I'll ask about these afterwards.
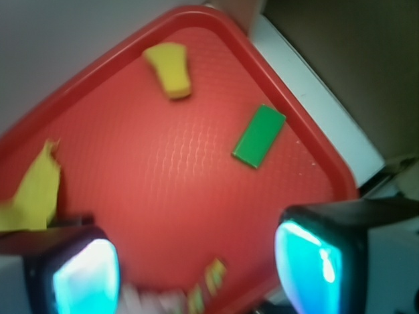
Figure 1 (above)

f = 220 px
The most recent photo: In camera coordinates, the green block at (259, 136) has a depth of 229 mm.
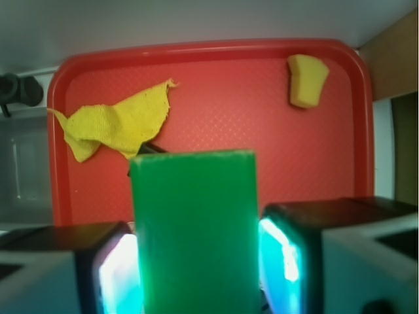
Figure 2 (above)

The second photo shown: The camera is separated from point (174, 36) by 245 mm.
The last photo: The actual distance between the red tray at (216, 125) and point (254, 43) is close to 110 mm.
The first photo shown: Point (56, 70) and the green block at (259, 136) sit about 224 mm from each other.
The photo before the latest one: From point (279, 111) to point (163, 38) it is 160 mm.
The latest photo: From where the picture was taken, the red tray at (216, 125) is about 274 mm away.
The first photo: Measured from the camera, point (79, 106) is 247 mm away.
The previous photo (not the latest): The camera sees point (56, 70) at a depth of 215 mm.
